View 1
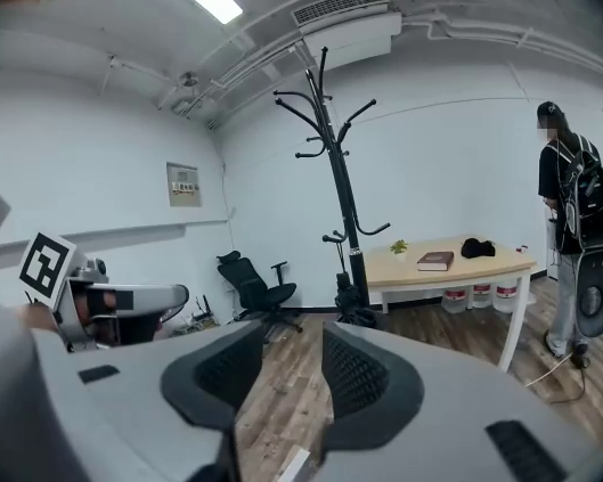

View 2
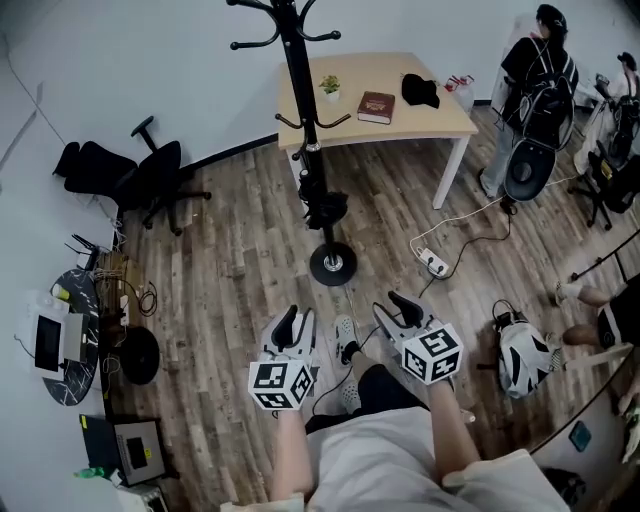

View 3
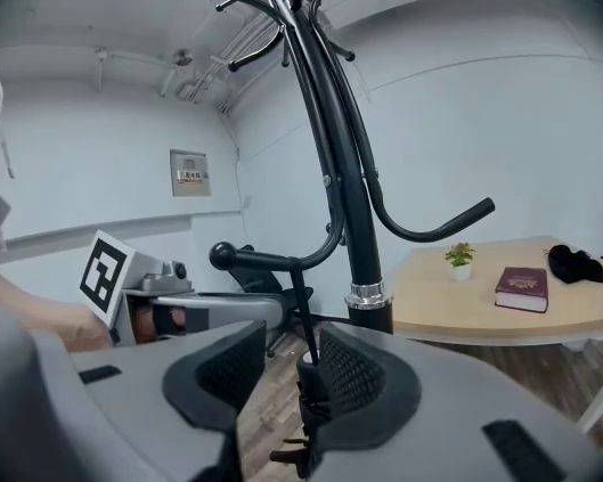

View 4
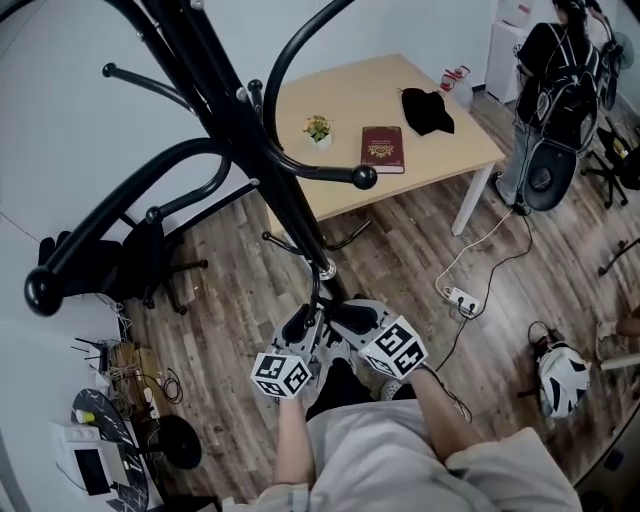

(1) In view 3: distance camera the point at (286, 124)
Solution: ~1.65 meters
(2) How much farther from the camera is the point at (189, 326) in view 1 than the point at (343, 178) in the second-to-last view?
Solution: 1.36 meters
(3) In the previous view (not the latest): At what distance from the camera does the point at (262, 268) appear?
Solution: ~0.13 meters
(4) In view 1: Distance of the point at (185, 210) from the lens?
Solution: ~1.79 meters
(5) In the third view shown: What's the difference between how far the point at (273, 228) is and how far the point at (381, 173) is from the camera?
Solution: ~0.70 meters
